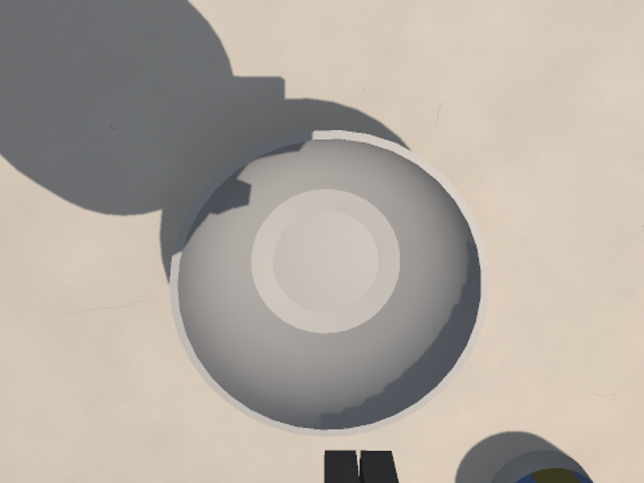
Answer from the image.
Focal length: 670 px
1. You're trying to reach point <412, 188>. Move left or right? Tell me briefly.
Right, I think.
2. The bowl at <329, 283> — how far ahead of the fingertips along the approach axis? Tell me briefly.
6.3 inches more.
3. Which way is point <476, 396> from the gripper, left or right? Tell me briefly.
My answer: right.
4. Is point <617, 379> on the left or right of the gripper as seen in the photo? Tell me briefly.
Going by the photo, right.
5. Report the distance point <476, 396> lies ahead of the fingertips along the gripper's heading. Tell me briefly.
About 6.5 inches along the axis.
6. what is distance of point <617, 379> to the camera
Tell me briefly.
Somewhere near 12.0 inches.
